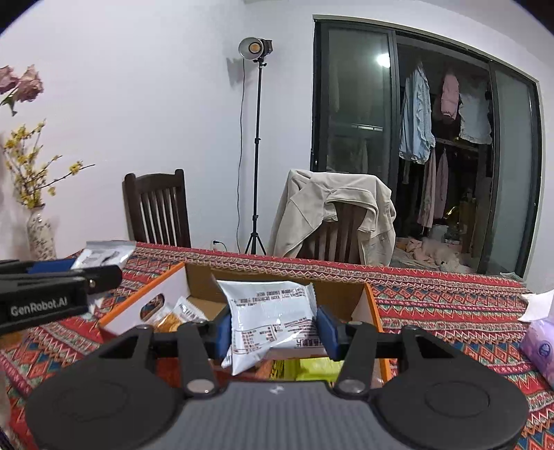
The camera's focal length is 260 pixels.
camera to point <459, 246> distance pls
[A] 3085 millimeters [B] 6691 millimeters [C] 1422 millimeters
[A] 3085 millimeters
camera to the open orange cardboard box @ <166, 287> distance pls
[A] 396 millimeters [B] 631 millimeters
[A] 396 millimeters
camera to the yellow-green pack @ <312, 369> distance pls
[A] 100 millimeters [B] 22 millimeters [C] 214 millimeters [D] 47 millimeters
[C] 214 millimeters
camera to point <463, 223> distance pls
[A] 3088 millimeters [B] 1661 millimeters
[A] 3088 millimeters
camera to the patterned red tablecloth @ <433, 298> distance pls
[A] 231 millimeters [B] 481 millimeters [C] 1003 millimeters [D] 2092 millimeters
[B] 481 millimeters
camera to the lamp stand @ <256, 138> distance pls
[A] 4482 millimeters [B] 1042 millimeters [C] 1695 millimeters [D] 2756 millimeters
[C] 1695 millimeters
